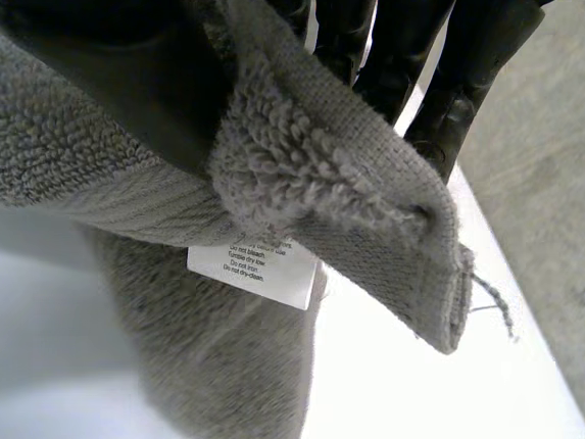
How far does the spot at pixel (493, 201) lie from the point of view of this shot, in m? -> Roughly 0.645 meters.
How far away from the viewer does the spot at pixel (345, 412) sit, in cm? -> Roughly 29.2 centimeters.
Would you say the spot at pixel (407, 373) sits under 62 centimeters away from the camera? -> Yep.
